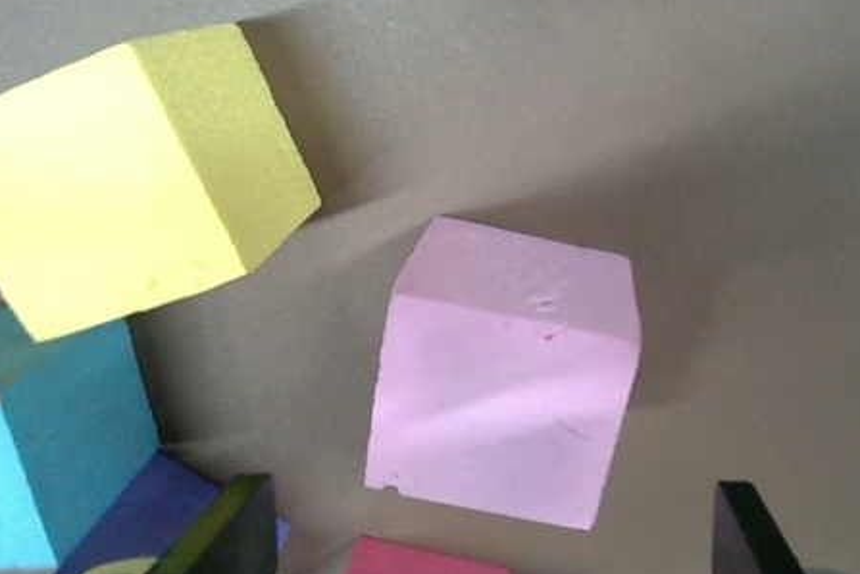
Viewing this photo on a small screen that starts at the top and scrolls down, which of the yellow block seen at (120, 185) or the blue-purple block seen at (166, 497) comes into view last?
1. the yellow block 2. the blue-purple block
Answer: 2
To hold on to the blue-purple block seen at (166, 497) for as long as possible while panning, which way should the camera go, left or right?
1. left 2. right
Answer: 1
Suppose someone at the camera is told the blue-purple block seen at (166, 497) is leftward of the pink block seen at (508, 363). Were they told the truth?
1. yes 2. no
Answer: 1
In a left-right flipped copy of this picture, which side would the pink block seen at (508, 363) be on relative to the yellow block seen at (120, 185), right or left?
1. right 2. left
Answer: 2
In pixel coordinates where y counts downward from the top row, which of the yellow block seen at (120, 185) or the pink block seen at (508, 363) has the larger y value?
1. the pink block 2. the yellow block
Answer: 1
Flicking between left and right images of a stereo camera here, which would appear to jump more: the yellow block seen at (120, 185) or the blue-purple block seen at (166, 497)?
1. the blue-purple block 2. the yellow block
Answer: 2
